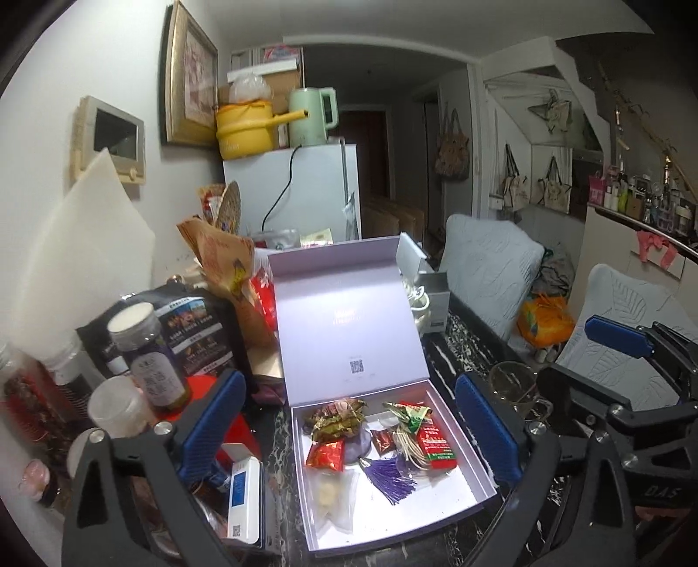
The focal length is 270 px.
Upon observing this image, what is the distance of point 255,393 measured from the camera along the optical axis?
423 millimetres

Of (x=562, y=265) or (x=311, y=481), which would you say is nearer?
(x=311, y=481)

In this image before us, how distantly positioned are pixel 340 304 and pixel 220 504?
0.356 meters

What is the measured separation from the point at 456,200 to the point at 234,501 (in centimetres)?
248.4

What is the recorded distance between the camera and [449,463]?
0.977ft

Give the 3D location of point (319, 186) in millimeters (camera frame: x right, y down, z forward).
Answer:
(-105, -408, 947)

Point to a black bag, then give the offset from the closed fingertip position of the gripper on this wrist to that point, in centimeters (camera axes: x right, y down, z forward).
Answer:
(192,336), offset (-21.3, 2.2, 19.1)

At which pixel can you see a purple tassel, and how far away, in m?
(391, 478), 0.300 m

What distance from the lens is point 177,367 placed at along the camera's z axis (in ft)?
0.808

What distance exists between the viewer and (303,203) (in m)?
0.963

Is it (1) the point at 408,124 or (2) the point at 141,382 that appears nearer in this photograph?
(2) the point at 141,382

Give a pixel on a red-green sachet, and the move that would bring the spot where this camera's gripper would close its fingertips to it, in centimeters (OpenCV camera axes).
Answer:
(434, 441), offset (12.4, 17.2, 19.4)

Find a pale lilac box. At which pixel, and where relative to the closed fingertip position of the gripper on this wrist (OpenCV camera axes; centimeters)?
(480, 476), offset (16.7, 19.3, 11.8)

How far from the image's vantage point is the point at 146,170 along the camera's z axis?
444 mm

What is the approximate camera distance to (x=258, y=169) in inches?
34.27

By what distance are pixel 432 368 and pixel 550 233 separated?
211.6 centimetres

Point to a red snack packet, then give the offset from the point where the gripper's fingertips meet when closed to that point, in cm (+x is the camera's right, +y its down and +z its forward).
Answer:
[326, 454], offset (-2.7, 17.5, 17.8)

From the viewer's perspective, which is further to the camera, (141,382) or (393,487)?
(393,487)

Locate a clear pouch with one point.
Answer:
[334,495]

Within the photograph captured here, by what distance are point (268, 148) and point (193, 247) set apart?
0.682m

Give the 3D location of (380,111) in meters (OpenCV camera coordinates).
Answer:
(0.471, -2.642, 3.193)

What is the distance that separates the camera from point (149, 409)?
0.598 ft

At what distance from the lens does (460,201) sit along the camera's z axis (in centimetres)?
206.1
